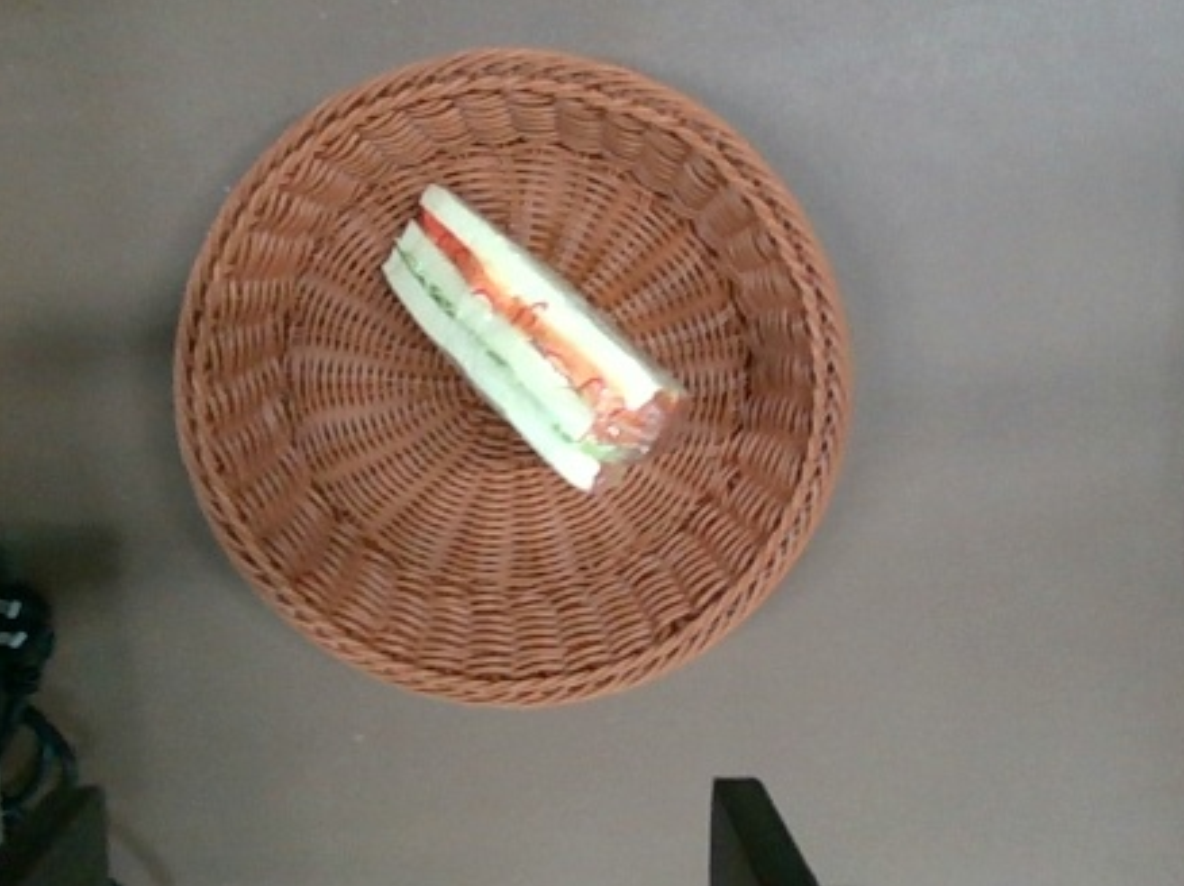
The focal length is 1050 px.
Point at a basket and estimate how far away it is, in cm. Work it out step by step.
Position in the image: (314, 533)
Edge pixels: (174, 379), (850, 379)
Span in pixels = 850 - 174 = 676 px
Actual span: about 29.1 cm
Distance from the camera = focal length * actual span / span in pixels = 1050 * 29.1 / 676 = 45.2 cm
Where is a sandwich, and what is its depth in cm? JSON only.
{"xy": [531, 376], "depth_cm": 39.7}
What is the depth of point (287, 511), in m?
0.491
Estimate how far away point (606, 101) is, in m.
0.422
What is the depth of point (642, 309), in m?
0.482
